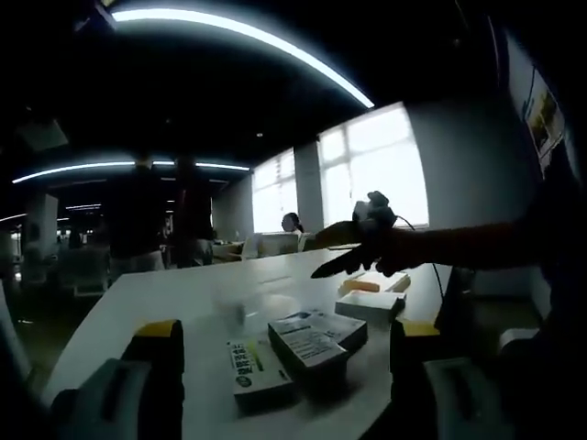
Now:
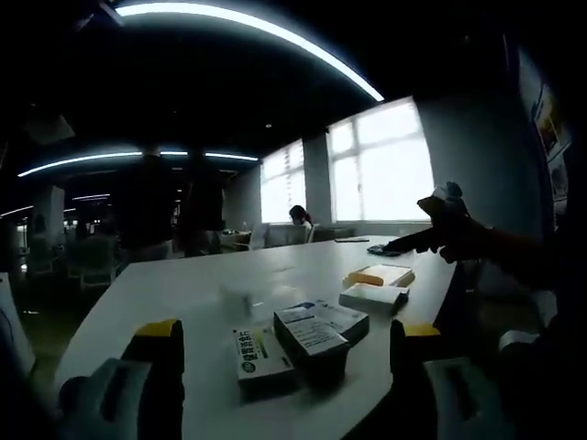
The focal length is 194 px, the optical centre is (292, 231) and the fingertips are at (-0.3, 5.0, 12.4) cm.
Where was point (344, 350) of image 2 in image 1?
[343, 360]
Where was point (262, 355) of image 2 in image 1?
[258, 368]
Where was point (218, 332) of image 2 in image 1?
[212, 344]
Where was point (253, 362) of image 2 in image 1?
[248, 376]
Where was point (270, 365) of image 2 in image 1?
[266, 378]
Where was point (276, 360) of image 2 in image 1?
[273, 373]
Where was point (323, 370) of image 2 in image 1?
[322, 382]
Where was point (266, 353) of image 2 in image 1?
[262, 366]
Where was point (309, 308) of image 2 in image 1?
[305, 318]
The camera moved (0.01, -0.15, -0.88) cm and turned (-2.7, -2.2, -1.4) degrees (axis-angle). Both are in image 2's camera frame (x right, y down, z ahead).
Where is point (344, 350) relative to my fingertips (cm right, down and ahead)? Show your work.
In image 1: (343, 360)
Lens distortion: too large to triangulate
Depth ≈ 18.3 cm
Right of the camera ≈ 5.9 cm
Down from the camera ≈ 13.4 cm
From the fingertips = (right, down, depth) - fingertips = (5.9, 13.4, 18.3) - (-0.3, 5.0, 12.4) = (6.2, 8.4, 5.9) cm
Between the fingers? no
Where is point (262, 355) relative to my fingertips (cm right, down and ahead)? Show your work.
In image 1: (258, 368)
Lens distortion: too large to triangulate
Depth ≈ 19.8 cm
Right of the camera ≈ -3.5 cm
Down from the camera ≈ 15.0 cm
From the fingertips = (right, down, depth) - fingertips = (-3.5, 15.0, 19.8) - (-0.3, 5.0, 12.4) = (-3.2, 10.0, 7.4) cm
Between the fingers? no
